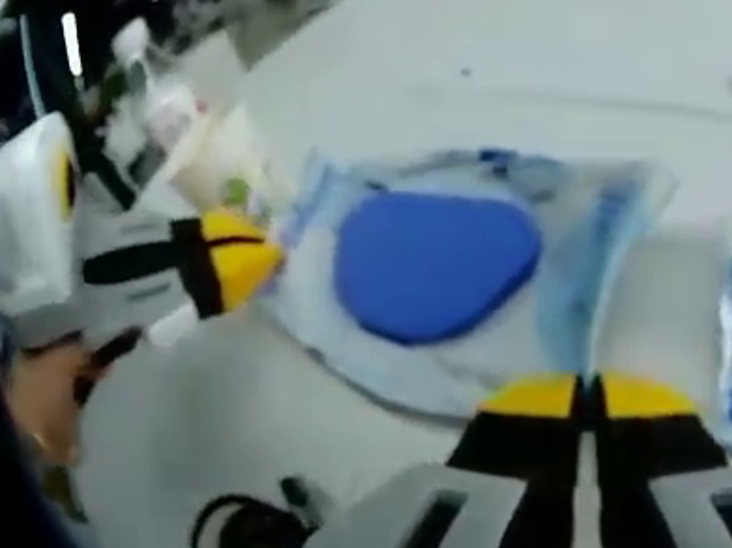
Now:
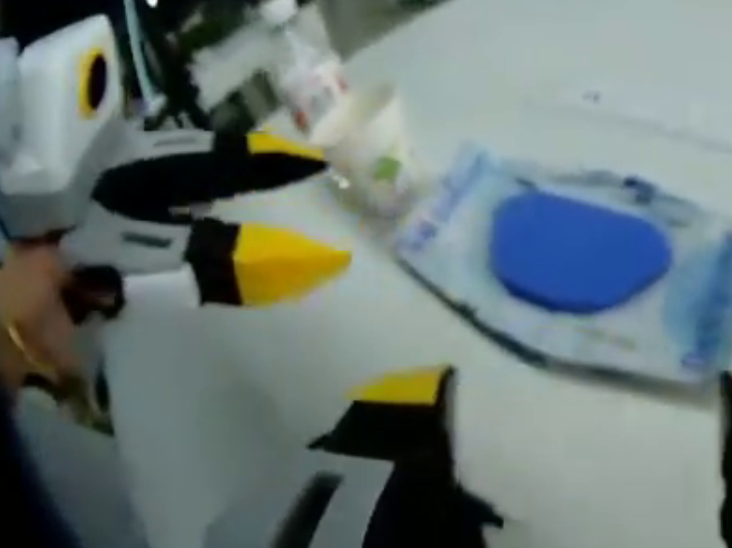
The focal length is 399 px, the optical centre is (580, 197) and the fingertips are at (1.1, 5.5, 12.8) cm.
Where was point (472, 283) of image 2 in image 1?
[322, 321]
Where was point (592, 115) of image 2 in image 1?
[468, 93]
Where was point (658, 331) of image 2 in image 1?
[532, 349]
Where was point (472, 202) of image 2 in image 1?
[320, 222]
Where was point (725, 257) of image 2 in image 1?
[601, 226]
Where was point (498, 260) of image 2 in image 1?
[345, 290]
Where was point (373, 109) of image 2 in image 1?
[215, 128]
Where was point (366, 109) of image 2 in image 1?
[211, 130]
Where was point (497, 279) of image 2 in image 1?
[347, 313]
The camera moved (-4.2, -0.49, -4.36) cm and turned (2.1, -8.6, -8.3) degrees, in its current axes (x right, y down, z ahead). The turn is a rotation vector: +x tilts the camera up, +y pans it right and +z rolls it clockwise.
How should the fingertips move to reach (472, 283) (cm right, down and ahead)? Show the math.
In image 1: (322, 321)
Lens distortion: too large to triangulate
Estimated depth ~ 21.1 cm
Right of the camera ~ -5.9 cm
Down from the camera ~ 4.7 cm
Offset = (right, down, depth) - fingertips = (-5.9, 4.7, 21.1) - (1.1, 5.5, 12.8) = (-7.0, -0.8, 8.3) cm
Is that point where the fingertips would close? no
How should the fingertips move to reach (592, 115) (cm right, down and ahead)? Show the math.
In image 1: (468, 93)
Lens distortion: too large to triangulate
Estimated depth ~ 33.2 cm
Right of the camera ~ 1.0 cm
Down from the camera ~ -7.0 cm
Offset = (right, down, depth) - fingertips = (1.0, -7.0, 33.2) - (1.1, 5.5, 12.8) = (-0.1, -12.5, 20.4) cm
Is that point where the fingertips would close? no
